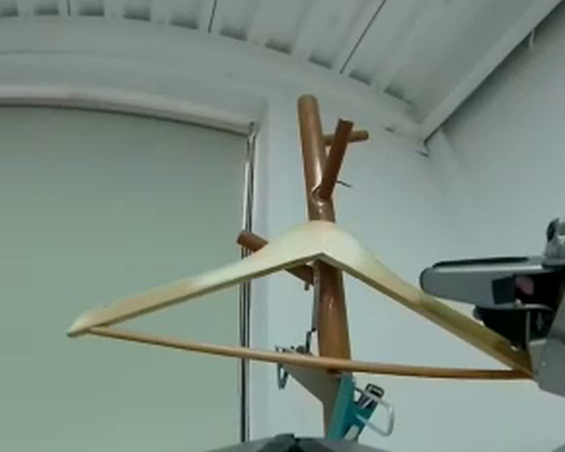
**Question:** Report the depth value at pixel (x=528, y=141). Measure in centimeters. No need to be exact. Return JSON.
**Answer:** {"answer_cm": 116}

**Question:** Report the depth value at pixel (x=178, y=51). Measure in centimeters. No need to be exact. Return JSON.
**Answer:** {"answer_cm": 130}

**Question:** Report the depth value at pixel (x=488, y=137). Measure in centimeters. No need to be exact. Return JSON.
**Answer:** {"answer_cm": 138}

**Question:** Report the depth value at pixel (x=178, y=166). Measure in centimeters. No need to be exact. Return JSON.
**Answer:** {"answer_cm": 128}

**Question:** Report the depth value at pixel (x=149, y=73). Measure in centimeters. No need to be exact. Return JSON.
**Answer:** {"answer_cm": 128}

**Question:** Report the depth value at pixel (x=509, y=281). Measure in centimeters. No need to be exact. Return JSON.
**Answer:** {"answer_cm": 20}

